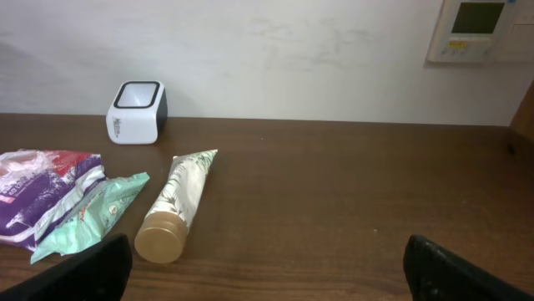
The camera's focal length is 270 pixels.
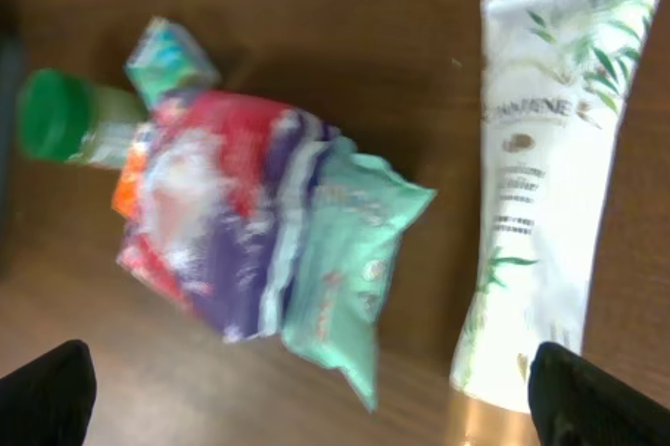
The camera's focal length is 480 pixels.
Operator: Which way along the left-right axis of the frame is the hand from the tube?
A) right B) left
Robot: B)
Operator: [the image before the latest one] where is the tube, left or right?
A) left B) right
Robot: A)
